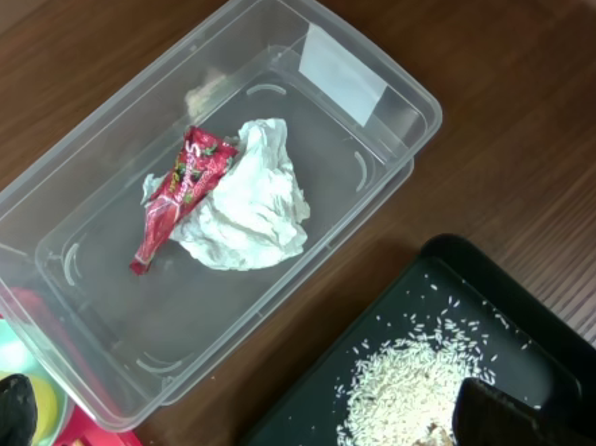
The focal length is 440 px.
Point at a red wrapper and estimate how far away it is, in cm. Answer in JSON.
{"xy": [204, 159], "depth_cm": 37.9}
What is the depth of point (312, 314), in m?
0.383
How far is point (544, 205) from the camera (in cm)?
39.9
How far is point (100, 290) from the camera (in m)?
0.393
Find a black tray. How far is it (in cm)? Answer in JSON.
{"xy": [558, 375], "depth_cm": 36.1}
